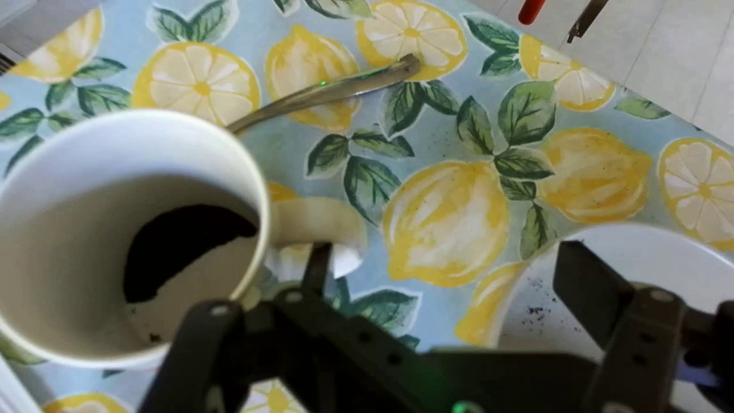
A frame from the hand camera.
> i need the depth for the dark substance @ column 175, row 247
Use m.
Roughly 0.203m.
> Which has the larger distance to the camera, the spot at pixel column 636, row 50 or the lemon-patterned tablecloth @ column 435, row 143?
The spot at pixel column 636, row 50.
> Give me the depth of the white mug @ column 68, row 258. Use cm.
Roughly 15.2cm.
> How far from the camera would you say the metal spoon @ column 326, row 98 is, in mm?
Roughly 263mm.
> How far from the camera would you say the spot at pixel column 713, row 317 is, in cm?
Roughly 11.3cm.
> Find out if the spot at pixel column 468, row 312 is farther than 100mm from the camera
Yes.
